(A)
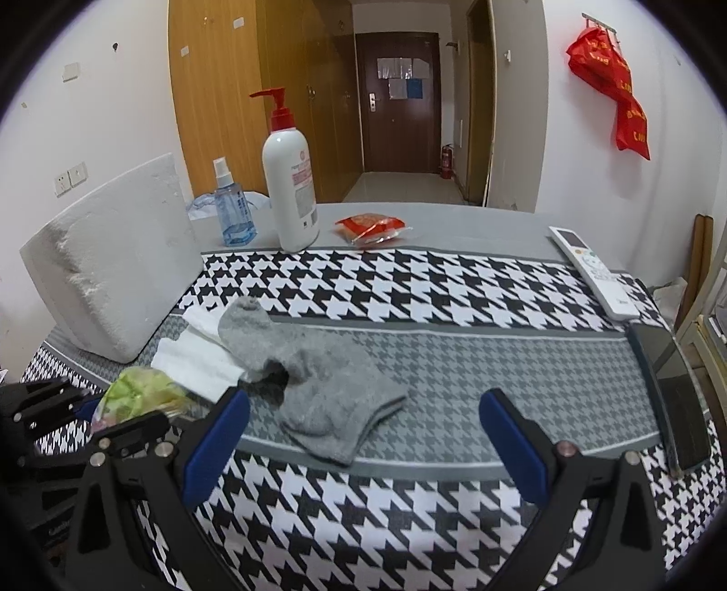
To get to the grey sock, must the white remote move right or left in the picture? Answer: left
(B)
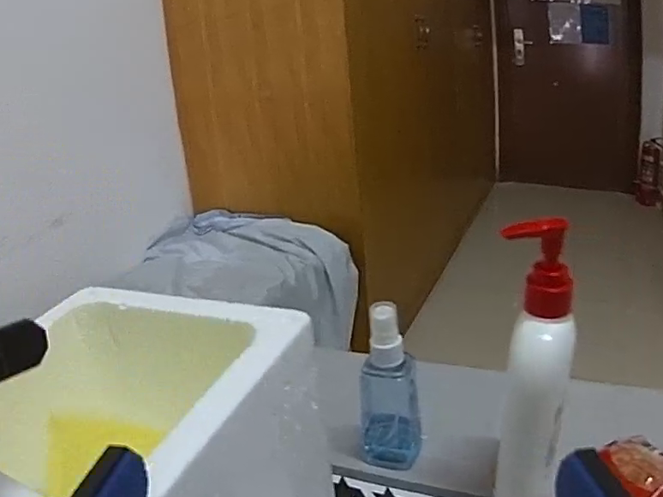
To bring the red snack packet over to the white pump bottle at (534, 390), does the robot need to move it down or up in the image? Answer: up
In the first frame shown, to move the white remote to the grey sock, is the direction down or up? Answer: down
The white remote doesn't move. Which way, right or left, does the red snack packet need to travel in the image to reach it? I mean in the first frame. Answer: right
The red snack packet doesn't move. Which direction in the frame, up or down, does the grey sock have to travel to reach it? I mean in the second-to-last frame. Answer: up
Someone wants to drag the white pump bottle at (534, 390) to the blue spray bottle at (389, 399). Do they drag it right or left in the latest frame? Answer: left
